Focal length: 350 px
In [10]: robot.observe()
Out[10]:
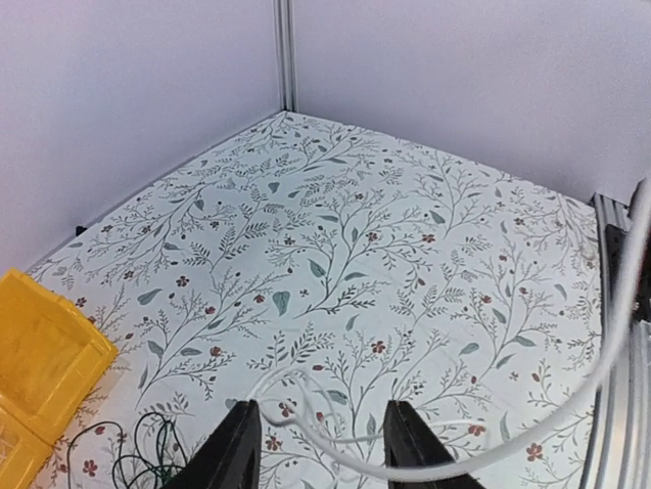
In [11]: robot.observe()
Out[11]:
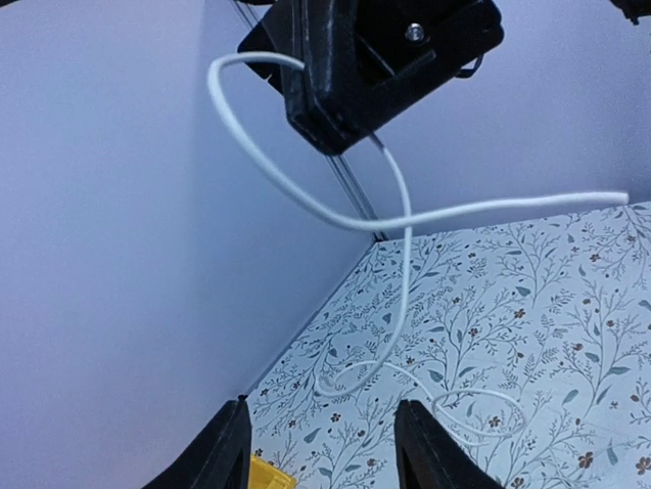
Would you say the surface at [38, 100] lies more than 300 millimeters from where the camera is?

yes

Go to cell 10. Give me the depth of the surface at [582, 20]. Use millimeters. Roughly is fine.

387

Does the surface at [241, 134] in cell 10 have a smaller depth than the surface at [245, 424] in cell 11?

no

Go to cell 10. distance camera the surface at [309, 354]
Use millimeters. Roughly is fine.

322

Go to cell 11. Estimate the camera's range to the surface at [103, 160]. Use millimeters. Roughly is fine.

532

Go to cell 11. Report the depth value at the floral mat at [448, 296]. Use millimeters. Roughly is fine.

589

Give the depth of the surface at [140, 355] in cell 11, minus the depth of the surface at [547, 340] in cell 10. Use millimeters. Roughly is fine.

222

